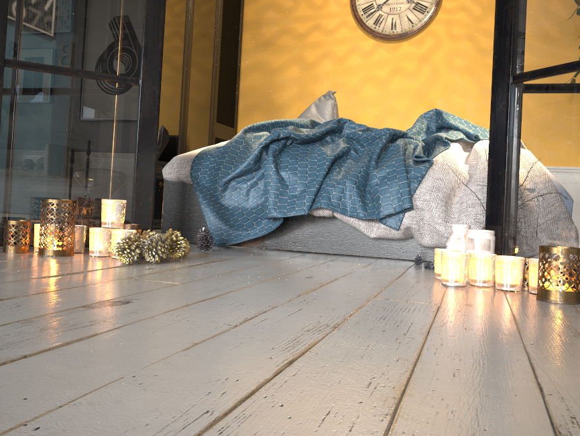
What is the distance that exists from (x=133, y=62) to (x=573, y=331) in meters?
1.82

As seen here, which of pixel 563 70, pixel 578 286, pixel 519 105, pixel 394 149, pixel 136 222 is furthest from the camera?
pixel 394 149

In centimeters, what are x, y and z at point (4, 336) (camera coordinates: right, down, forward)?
(-41, 17, 87)

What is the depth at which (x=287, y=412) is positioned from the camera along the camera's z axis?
62 cm

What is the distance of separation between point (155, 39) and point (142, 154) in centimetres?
46

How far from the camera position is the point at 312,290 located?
151 centimetres

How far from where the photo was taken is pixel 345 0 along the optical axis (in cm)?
481

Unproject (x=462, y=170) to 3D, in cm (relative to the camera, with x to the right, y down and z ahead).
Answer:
(72, -20, 247)

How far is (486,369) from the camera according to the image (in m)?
0.83

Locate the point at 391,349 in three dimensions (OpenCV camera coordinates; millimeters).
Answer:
(156, 200, 921)

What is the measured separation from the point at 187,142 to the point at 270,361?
3580mm

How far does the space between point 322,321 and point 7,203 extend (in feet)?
4.85

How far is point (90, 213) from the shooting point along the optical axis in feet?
7.36

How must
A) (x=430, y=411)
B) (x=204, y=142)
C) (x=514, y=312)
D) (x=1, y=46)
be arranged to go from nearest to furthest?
1. (x=430, y=411)
2. (x=514, y=312)
3. (x=1, y=46)
4. (x=204, y=142)

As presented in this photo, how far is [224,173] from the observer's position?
105 inches

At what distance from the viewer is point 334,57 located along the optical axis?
4.85 m

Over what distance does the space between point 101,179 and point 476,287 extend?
4.61ft

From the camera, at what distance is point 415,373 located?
2.59 ft

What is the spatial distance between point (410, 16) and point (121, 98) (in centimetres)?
305

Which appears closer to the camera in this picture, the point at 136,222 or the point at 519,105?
the point at 519,105

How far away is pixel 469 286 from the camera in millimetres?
1768

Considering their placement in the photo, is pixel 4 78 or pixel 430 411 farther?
pixel 4 78
